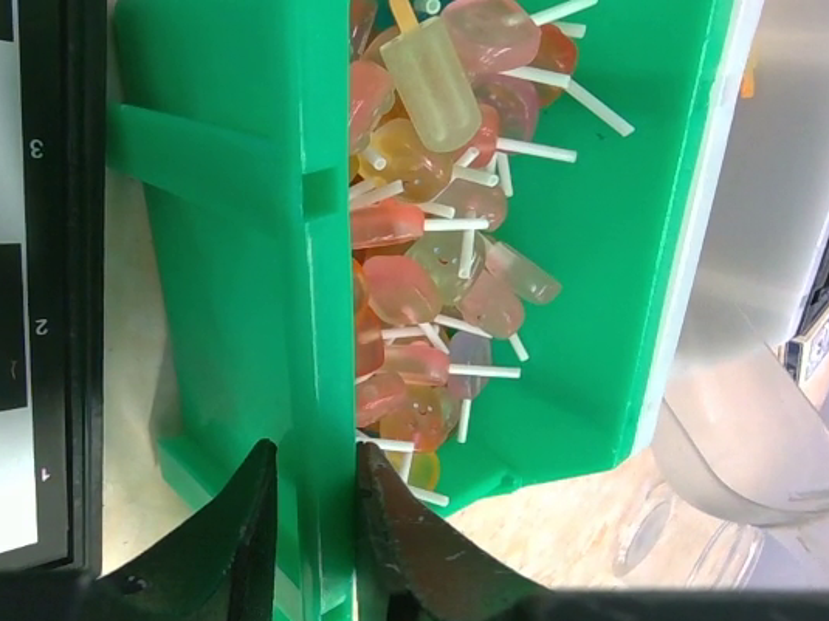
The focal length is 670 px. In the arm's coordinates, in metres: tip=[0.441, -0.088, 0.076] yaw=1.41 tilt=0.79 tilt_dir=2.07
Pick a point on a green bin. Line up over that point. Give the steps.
Green bin: pixel (227, 123)
Going straight down, the gripper lands at: (224, 396)
Offset right in the image ~ -0.021 m
Offset up in the image ~ 0.072 m
Image right, in the arm's axes = (cos(yaw), sin(yaw)) = (cos(1.41), sin(1.41)) = (0.160, 0.987)
Image up, in the arm's axes = (-sin(yaw), cos(yaw)) = (-0.987, 0.160)
Move = offset right * image right + offset up * image up = -0.021 * (0.160, 0.987) + 0.072 * (-0.987, 0.160) = (-0.074, -0.009) m
Target = tip + move = (0.441, -0.088) + (-0.074, -0.009) = (0.367, -0.097) m
Distance to move = sqrt((-0.074)**2 + (-0.009)**2) = 0.075 m
Lined up before moving (within 0.02 m)? 0.075 >= 0.02, so no
